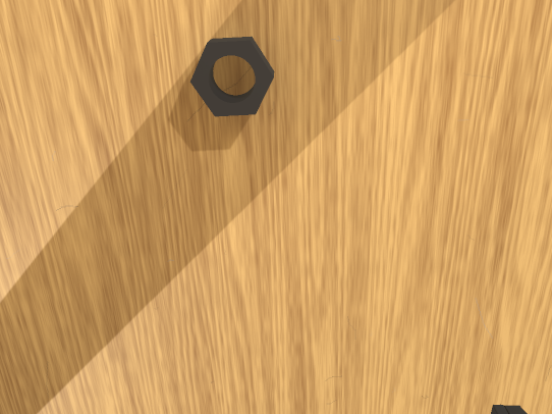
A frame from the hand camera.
* **nearer of pixel [324, 111] and pixel [443, 372]:** Pixel [324, 111]
* **pixel [275, 240] farther than the nut near [221, 98] by:** 4.5 centimetres
* **sensor-to-pixel [256, 241] distance:** 28.0 centimetres
* **camera range to pixel [536, 154]:** 26.0 centimetres
* **pixel [153, 239] distance from lens:** 28.0 centimetres
* **estimated 3D distance, the nut near [221, 98] to pixel [324, 111]:** 5.1 centimetres
